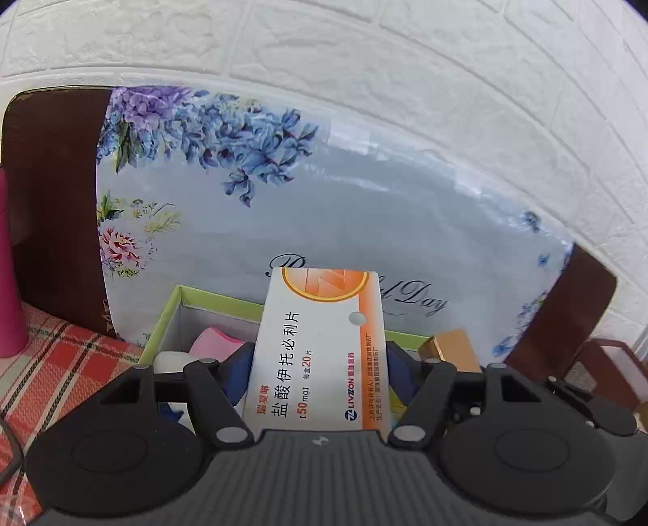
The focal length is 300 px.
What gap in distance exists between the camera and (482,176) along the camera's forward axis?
0.234 m

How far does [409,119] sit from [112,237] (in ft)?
0.870

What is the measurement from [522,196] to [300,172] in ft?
0.739

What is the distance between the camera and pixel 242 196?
210 mm

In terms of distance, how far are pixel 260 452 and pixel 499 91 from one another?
0.300m

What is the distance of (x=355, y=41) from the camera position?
176 mm

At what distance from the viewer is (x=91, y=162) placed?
0.180m

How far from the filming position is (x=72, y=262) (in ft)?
0.733

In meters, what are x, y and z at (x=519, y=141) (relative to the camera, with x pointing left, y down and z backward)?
(-0.190, -0.126, -0.220)

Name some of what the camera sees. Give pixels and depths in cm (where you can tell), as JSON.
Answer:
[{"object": "red plaid tablecloth", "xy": [53, 364]}, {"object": "white brick-pattern wall", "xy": [406, 61], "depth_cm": 18.5}, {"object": "magenta bottle", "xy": [9, 274]}, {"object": "gold carton", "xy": [453, 347], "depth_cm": 17.7}, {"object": "green-rimmed storage box", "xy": [161, 319], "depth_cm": 21.0}]

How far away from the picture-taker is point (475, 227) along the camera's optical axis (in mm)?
239

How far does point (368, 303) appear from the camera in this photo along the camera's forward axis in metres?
0.154

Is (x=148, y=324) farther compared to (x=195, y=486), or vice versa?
(x=148, y=324)

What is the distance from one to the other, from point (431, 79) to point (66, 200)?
0.331 metres

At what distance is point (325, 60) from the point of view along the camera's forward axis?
18.4 cm

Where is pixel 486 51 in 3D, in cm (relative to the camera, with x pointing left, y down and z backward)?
(-14.4, -19.1, -17.6)

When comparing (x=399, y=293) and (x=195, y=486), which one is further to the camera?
(x=399, y=293)

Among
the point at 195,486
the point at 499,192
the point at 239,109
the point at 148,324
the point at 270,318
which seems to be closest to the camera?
the point at 195,486
